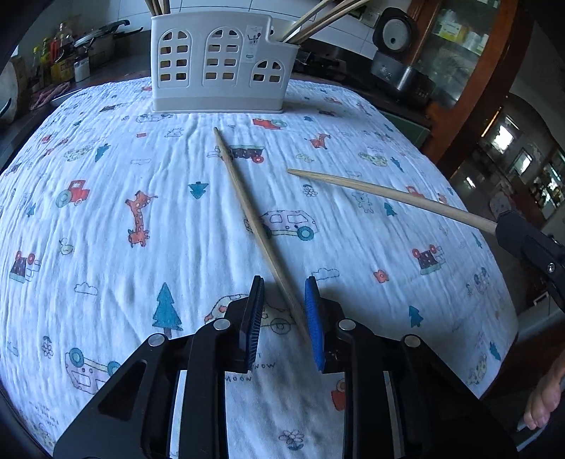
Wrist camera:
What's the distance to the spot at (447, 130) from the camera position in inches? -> 28.9 inches
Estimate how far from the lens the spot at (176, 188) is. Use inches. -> 6.3 inches
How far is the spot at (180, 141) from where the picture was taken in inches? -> 7.7 inches
